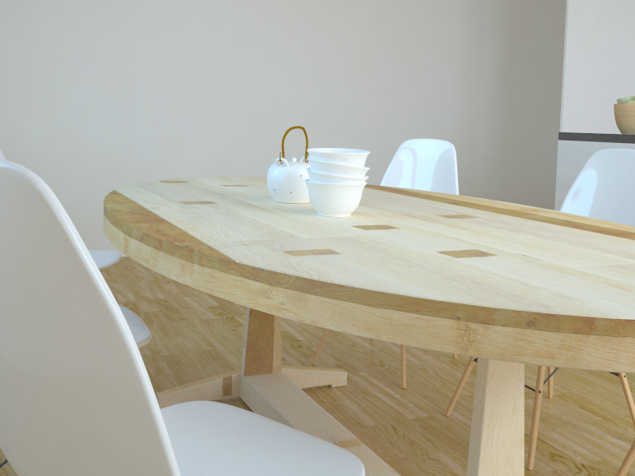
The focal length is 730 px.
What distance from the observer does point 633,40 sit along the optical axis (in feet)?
15.9

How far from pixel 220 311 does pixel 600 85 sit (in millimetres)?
2968

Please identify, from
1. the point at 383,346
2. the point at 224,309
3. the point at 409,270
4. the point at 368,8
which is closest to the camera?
the point at 409,270

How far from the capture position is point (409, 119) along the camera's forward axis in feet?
18.9

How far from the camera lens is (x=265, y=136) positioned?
529cm

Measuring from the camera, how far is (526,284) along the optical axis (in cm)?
104

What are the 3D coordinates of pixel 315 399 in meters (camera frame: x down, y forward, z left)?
(0.55, 2.58, 0.01)

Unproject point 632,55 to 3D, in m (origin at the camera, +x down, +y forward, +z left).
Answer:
(-1.25, 4.86, -2.16)

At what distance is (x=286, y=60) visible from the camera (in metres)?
5.26

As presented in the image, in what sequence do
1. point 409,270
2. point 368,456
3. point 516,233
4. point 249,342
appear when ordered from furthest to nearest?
point 249,342 > point 368,456 > point 516,233 > point 409,270

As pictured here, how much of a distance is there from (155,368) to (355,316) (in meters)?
1.98

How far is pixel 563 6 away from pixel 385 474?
5.50 meters

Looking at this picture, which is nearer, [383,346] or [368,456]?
[368,456]

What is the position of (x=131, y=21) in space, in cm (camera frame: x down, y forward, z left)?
(-144, 477, 124)

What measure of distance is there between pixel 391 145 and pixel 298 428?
3905mm

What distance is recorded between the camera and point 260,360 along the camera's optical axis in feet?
8.24

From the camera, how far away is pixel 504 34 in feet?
19.8

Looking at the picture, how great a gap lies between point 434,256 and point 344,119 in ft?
14.4

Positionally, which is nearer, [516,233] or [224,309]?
[516,233]

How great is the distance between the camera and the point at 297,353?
121 inches

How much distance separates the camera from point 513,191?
6.31 metres

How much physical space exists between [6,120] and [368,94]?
2.58 metres

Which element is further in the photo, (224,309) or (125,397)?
(224,309)
